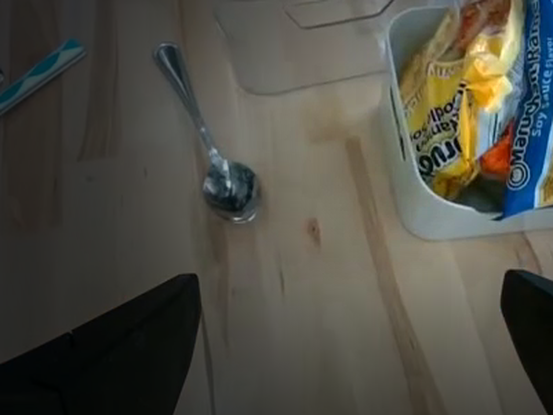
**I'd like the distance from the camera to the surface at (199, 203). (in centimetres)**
32.8

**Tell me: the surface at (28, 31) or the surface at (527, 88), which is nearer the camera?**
surface at (527, 88)

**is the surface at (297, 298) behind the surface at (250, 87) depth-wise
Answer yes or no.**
No.

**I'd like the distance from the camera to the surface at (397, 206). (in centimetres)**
31.0

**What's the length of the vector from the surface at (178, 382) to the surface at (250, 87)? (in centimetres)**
30.0

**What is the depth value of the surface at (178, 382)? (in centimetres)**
9.3

